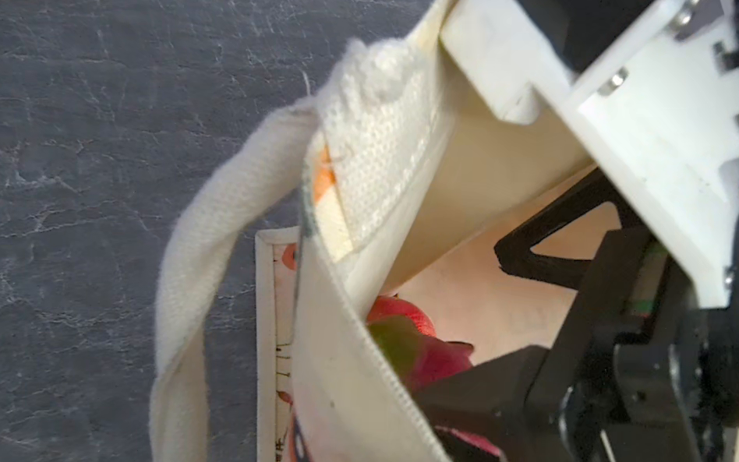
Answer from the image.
### depth from camera for the point at (577, 69)
In inches, please. Format: JSON
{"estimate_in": 4.2}

### From where this photo was taken, how far away is the point at (41, 232), in inches? Format: JSON
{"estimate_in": 14.3}

### distance from camera to the point at (487, 61), in inches? Format: JSON
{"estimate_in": 4.5}

### How far back from the lens is the point at (218, 43), in inches? Format: JSON
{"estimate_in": 18.4}

### Which sits in front relative to the camera, the point at (32, 153) or the point at (546, 355)? Format: JSON
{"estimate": "point at (546, 355)"}

### Kindly provide the distance between the point at (546, 355) and the point at (41, 232). In inches, please. Format: JSON
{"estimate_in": 13.4}

### Let me know the depth of the point at (680, 435). In inches, please. Format: JSON
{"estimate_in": 4.2}

